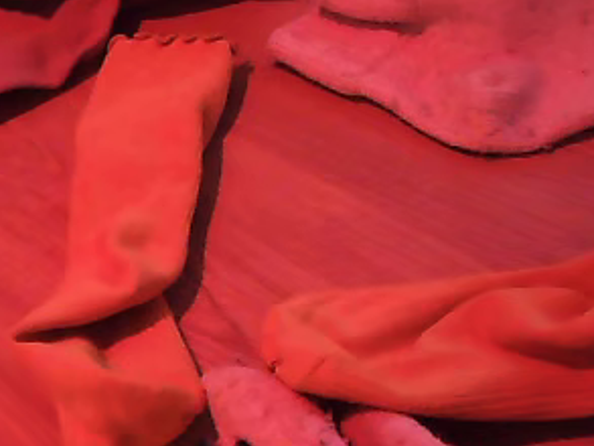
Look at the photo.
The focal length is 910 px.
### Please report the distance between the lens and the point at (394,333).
0.309 metres

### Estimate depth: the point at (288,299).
0.342 metres

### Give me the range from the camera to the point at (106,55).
0.460 metres

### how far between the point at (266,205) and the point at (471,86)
0.096 metres

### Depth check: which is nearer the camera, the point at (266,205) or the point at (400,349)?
the point at (400,349)

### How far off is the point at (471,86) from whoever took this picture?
0.384 metres

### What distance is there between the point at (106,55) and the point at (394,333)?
0.232 metres

